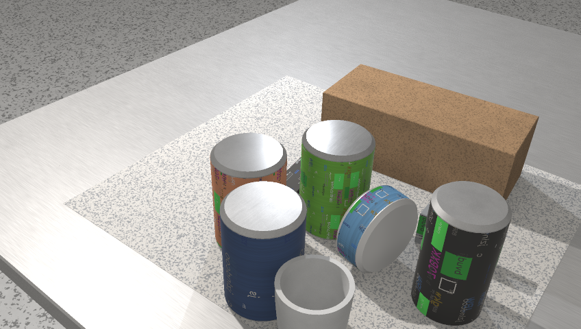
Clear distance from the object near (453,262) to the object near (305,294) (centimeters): 7.4
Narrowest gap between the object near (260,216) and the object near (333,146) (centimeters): 5.6
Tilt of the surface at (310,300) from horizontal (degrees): 84
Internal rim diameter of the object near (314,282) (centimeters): 5.6
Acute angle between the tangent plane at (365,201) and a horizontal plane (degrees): 23
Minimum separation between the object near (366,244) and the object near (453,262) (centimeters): 3.0
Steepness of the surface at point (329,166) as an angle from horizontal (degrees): 90
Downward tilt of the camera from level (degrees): 35
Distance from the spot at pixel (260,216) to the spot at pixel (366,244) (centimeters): 11.4
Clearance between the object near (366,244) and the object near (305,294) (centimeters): 4.7
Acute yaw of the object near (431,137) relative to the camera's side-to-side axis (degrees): 33
